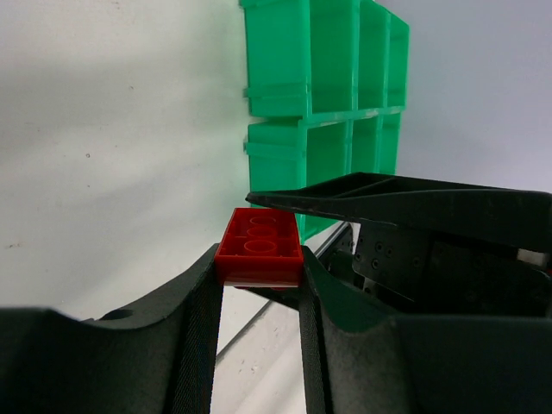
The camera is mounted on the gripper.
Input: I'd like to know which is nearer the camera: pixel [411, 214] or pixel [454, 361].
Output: Pixel [454, 361].
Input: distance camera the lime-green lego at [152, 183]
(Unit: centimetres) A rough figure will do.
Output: No lime-green lego in view, so I can't say.
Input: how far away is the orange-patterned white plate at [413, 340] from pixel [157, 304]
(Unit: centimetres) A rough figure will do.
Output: I can't tell, because I don't see any orange-patterned white plate.
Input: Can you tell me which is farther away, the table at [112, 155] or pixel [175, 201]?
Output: Pixel [175, 201].
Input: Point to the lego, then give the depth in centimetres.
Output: [259, 248], 13 centimetres
